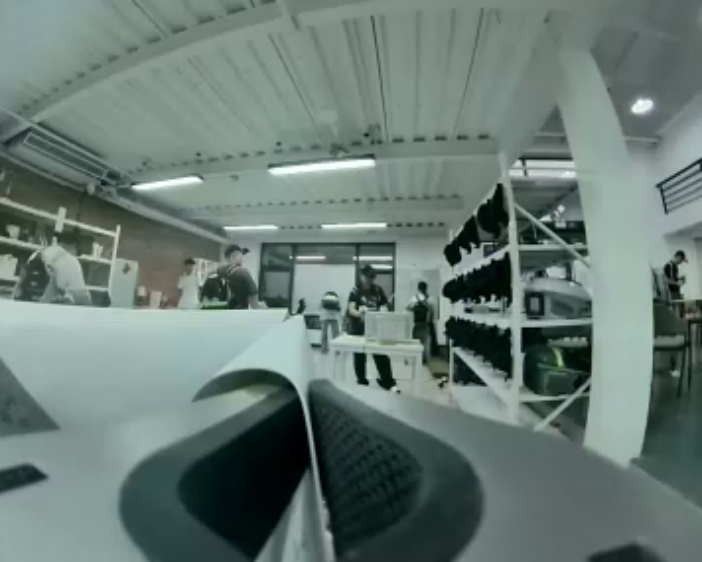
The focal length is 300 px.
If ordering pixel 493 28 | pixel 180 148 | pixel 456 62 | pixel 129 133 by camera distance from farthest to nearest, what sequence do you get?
pixel 180 148 > pixel 129 133 > pixel 456 62 > pixel 493 28

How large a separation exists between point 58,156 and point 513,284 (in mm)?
5089

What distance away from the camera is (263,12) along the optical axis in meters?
1.32

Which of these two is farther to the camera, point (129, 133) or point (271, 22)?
point (129, 133)

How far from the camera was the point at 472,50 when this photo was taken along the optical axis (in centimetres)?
179.1

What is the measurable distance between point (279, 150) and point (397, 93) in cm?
168.6

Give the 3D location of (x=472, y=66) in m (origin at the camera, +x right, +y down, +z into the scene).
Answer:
(1.030, -1.665, 1.960)

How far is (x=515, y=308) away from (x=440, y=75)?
190.8 centimetres

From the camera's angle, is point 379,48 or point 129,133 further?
point 129,133

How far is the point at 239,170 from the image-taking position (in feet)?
11.39

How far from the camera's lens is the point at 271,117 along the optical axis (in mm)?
2657

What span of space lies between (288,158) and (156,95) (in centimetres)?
169.6

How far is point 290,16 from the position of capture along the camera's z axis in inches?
50.13

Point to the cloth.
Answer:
(113, 346)

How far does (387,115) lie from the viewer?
2670mm

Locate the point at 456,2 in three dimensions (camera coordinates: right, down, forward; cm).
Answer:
(64.4, -148.4, 119.5)

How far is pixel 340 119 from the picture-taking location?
107.67 inches

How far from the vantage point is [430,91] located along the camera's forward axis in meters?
2.30
